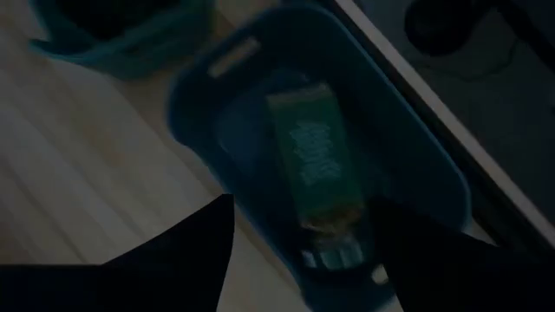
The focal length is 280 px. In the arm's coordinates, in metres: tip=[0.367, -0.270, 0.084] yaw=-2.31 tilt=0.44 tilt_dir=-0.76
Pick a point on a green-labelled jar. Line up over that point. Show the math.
Green-labelled jar: at (313, 165)
Going straight down, the gripper lands at: (297, 197)
Error right in the picture ≈ 0.009 m
Error up in the picture ≈ 0.019 m
Picture right, in the arm's axes = (cos(yaw), sin(yaw)) = (cos(-2.31), sin(-2.31)) = (-0.674, -0.739)
Picture up, in the arm's axes = (-sin(yaw), cos(yaw)) = (0.739, -0.674)
Move = error right × picture right + error up × picture up = 0.009 × (-0.674, -0.739) + 0.019 × (0.739, -0.674) = (0.008, -0.019) m
New position = tip + move = (0.367, -0.270) + (0.008, -0.019) = (0.375, -0.289) m
Length of the move = √(0.008² + (-0.019)²) = 0.021 m
Lined up before moving (within 0.02 m)? 0.021 ≥ 0.02, so no
